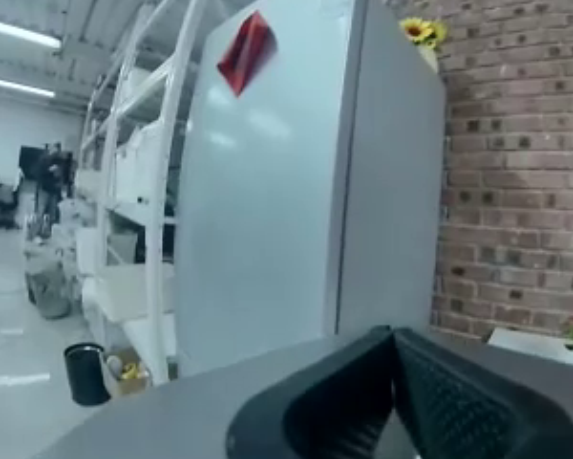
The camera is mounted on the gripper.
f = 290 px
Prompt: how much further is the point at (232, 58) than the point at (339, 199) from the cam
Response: Approx. 137mm

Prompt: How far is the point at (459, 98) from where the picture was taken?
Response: Approx. 778mm

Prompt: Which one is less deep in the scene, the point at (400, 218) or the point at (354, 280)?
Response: The point at (354, 280)

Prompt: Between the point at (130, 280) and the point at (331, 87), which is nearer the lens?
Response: The point at (331, 87)

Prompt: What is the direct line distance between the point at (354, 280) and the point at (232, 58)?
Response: Approx. 514mm

